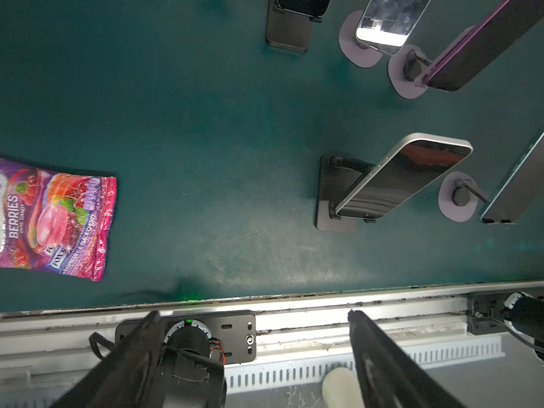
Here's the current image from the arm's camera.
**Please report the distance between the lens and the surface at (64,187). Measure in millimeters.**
270 mm.

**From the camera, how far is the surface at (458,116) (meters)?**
I'd say 0.436 m.

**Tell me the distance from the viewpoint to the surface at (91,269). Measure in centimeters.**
Estimated at 29.2 cm.

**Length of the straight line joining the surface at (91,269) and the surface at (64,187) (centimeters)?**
roughly 10.7 cm

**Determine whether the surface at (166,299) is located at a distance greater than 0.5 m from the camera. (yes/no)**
No.

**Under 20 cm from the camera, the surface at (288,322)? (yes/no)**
No.

